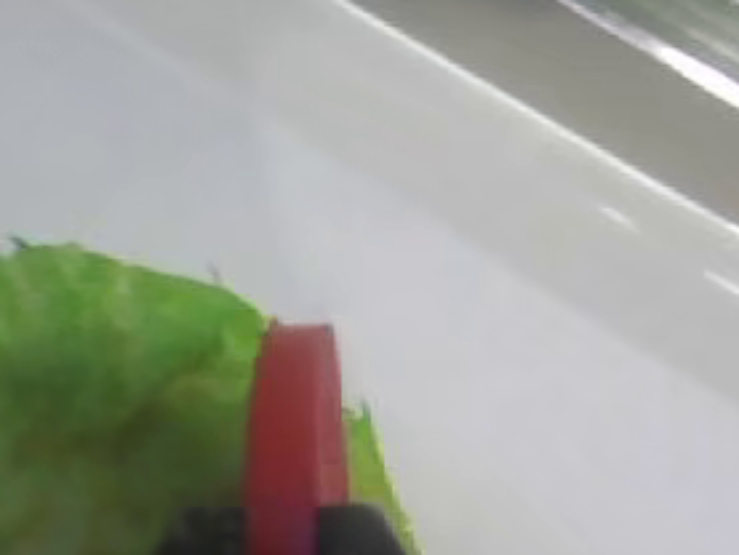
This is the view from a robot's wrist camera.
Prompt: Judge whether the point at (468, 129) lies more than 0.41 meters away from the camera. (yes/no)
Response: No.

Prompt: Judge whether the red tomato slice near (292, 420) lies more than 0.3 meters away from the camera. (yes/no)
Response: No.

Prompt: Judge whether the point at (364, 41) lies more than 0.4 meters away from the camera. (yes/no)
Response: No.

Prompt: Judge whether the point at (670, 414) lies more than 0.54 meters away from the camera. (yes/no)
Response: No.

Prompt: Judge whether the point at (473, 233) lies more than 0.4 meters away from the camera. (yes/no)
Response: No.

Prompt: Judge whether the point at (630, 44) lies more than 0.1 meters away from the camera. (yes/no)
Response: Yes.

